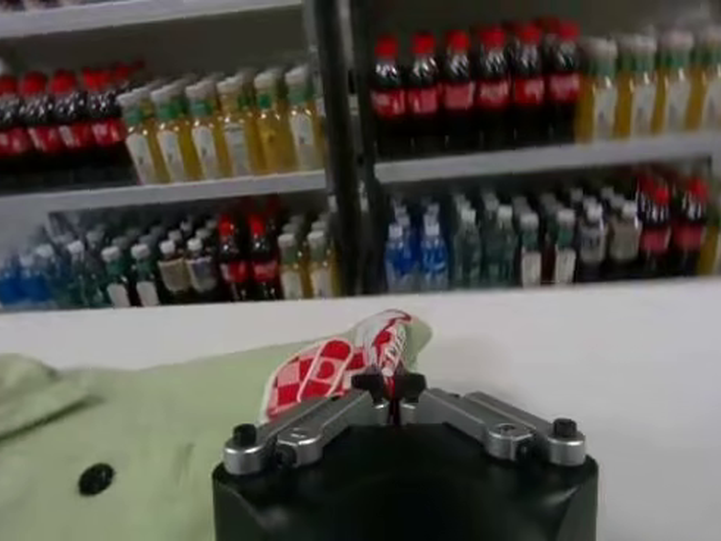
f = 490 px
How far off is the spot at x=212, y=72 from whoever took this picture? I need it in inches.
approx. 51.2 in
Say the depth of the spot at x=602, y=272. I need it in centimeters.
approx. 109.7 cm
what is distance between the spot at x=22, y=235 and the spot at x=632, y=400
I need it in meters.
approx. 1.656 m
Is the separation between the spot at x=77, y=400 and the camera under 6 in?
no
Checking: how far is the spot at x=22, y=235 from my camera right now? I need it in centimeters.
approx. 144.7 cm
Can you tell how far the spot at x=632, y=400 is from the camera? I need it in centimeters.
approx. 24.4 cm
